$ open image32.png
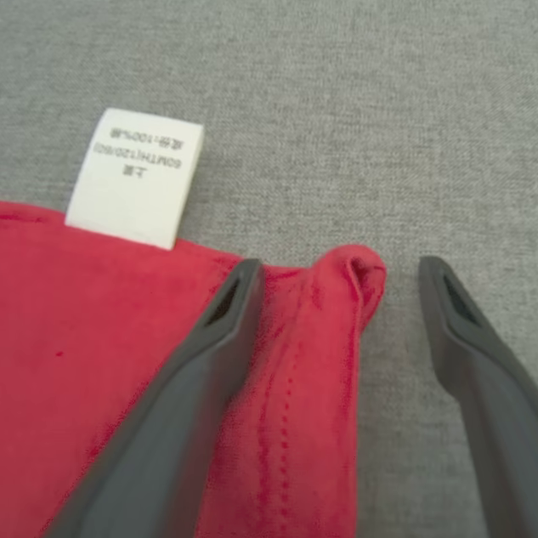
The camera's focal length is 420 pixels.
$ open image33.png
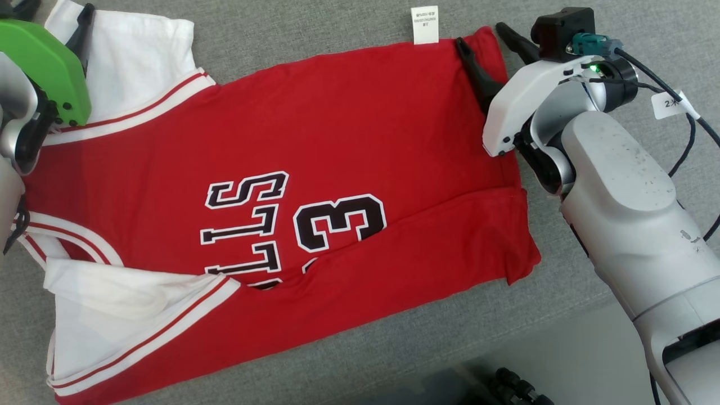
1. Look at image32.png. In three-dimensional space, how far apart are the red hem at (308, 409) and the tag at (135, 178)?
about 2.7 inches
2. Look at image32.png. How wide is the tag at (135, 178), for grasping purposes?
about 1.0 inches
